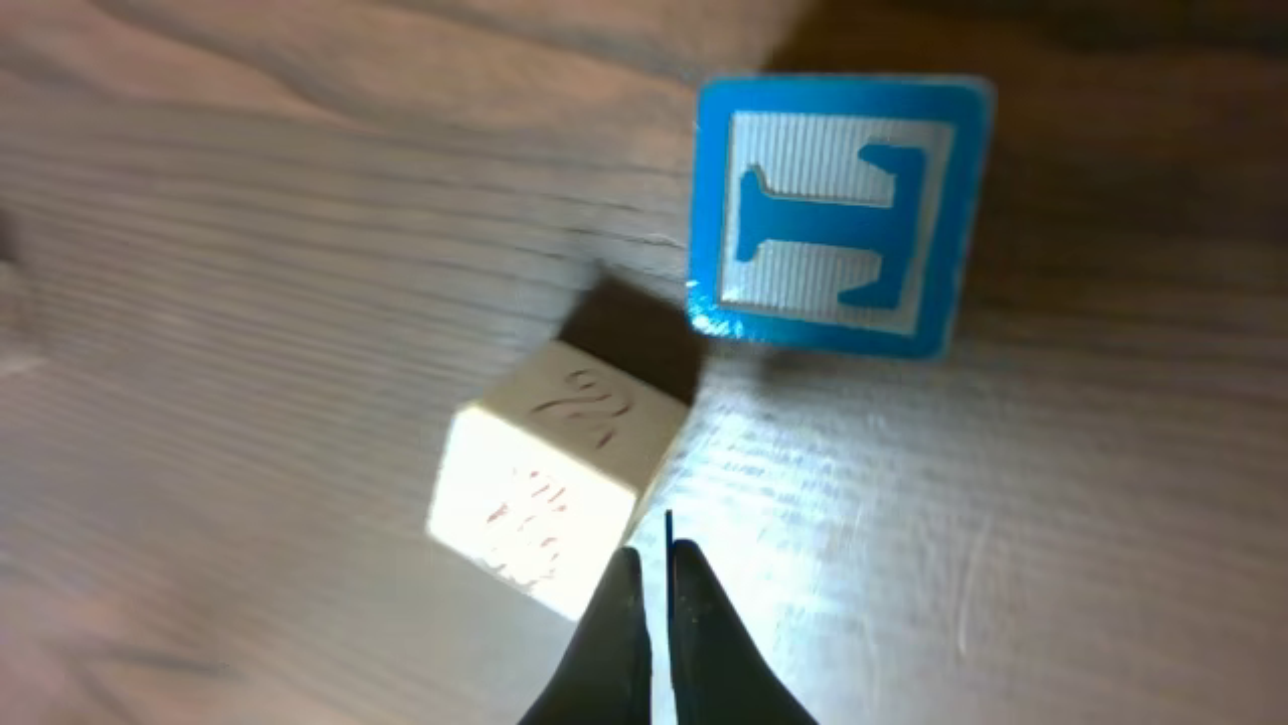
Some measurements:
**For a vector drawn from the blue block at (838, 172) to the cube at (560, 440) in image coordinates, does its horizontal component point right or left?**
left

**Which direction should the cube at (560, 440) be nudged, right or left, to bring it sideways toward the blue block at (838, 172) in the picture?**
right

